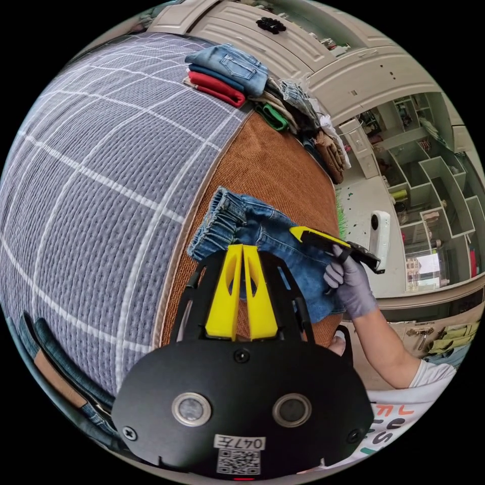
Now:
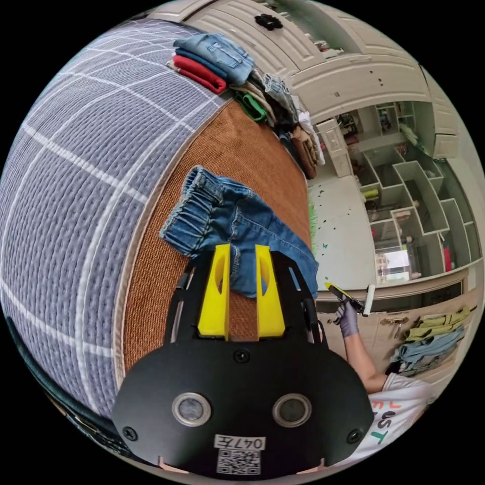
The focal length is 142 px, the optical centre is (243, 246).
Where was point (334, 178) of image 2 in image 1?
[362, 179]
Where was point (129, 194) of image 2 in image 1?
[168, 216]
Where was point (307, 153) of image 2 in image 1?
[333, 158]
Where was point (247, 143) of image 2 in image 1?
[272, 155]
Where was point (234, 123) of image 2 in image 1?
[257, 135]
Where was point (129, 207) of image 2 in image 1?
[168, 227]
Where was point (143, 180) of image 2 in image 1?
[179, 202]
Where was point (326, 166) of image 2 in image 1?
[353, 169]
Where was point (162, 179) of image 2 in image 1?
[196, 200]
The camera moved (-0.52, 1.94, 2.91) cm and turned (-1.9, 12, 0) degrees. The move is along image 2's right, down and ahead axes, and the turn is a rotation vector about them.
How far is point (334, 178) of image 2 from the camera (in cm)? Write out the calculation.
Match in image 1: (362, 179)
Lens distortion: too large to triangulate
Depth ≈ 209.3 cm
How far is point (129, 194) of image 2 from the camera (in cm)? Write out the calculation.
Match in image 1: (168, 216)
Lens distortion: too large to triangulate
Depth ≈ 17.8 cm
